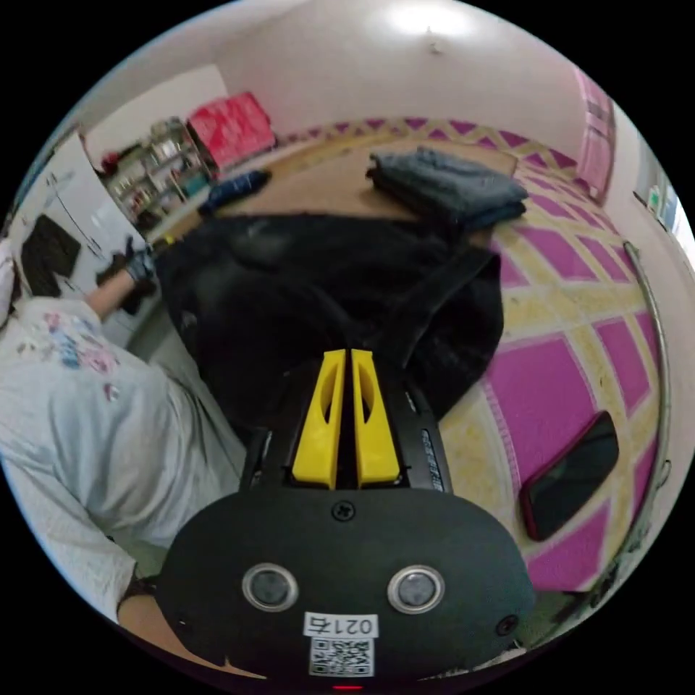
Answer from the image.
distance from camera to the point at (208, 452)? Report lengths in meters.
0.340 meters.

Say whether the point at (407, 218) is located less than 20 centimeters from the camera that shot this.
No.

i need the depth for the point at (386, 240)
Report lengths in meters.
0.308 meters.

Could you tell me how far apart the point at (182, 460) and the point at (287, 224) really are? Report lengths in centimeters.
57.3 centimeters.

